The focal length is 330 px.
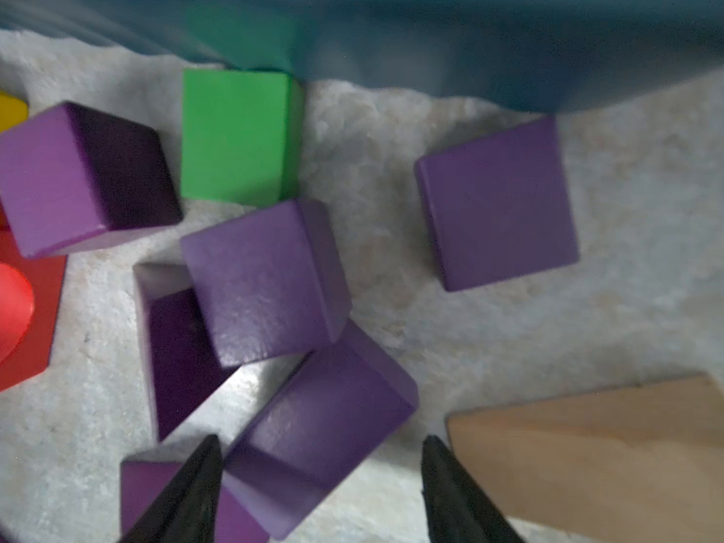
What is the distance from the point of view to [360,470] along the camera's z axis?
0.344 ft

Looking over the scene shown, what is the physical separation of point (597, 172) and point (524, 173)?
0.073 feet

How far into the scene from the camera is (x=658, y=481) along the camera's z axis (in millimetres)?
86

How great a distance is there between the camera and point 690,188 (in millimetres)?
83

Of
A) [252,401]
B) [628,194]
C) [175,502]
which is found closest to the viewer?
[175,502]

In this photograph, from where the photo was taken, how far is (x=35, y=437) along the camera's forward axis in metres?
0.118

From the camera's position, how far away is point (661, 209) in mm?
84

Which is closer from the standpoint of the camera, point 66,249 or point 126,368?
point 66,249

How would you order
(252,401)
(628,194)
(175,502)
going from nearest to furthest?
(175,502) → (628,194) → (252,401)

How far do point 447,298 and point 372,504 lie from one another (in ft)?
0.218

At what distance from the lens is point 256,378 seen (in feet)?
0.342

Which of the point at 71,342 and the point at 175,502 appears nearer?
the point at 175,502

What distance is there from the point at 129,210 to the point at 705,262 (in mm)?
140

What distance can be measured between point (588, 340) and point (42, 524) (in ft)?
0.690

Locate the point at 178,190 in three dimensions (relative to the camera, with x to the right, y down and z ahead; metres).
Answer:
(-0.057, -0.023, 0.097)

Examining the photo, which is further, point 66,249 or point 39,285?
point 39,285

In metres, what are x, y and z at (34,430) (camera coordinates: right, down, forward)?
(-0.129, 0.059, 0.118)

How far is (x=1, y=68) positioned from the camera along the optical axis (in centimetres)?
9.7

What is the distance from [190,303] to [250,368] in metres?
0.038

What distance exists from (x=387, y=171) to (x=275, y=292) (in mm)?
43

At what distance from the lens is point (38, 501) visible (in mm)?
123

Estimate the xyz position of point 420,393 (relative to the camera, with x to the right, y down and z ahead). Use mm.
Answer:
(16, 33, 98)

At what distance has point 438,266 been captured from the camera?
0.290 feet
